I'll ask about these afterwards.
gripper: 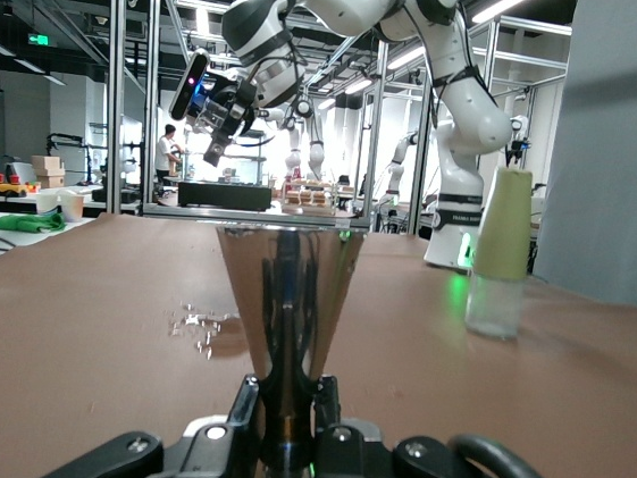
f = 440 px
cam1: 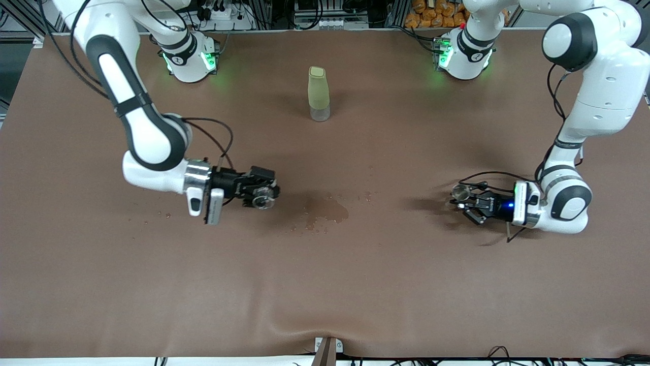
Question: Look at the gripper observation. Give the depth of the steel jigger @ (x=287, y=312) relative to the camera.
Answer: Along the camera's viewing axis, the steel jigger @ (x=287, y=312) is 125 millimeters out.

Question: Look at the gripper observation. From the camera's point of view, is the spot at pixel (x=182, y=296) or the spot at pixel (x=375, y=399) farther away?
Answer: Between the spot at pixel (x=375, y=399) and the spot at pixel (x=182, y=296), the more distant from the lens is the spot at pixel (x=182, y=296).

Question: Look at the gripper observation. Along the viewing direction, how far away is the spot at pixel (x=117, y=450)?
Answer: The camera sees the spot at pixel (x=117, y=450) at a depth of 104 millimeters.

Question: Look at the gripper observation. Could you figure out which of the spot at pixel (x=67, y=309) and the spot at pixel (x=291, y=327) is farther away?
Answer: Of the spot at pixel (x=67, y=309) and the spot at pixel (x=291, y=327), the camera is farther from the spot at pixel (x=67, y=309).

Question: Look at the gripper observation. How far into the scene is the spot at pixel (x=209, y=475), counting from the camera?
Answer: Along the camera's viewing axis, the spot at pixel (x=209, y=475) is 99 millimeters out.

